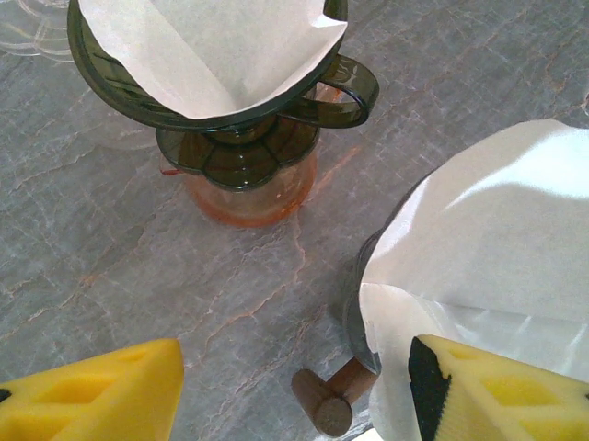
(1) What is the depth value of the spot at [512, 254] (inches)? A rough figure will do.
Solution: 5 inches, roughly.
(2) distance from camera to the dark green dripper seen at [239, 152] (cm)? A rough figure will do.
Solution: 20 centimeters from the camera.
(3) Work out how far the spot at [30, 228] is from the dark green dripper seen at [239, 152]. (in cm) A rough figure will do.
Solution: roughly 20 centimeters
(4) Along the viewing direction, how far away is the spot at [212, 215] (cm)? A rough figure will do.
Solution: It's roughly 28 centimeters from the lens.
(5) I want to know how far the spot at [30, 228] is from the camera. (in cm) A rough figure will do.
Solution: 28 centimeters from the camera.
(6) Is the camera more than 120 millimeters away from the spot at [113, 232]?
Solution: Yes
